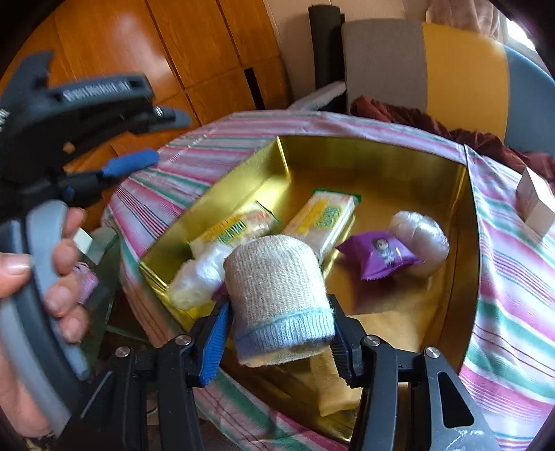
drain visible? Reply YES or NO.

NO

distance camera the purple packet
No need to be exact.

14 cm

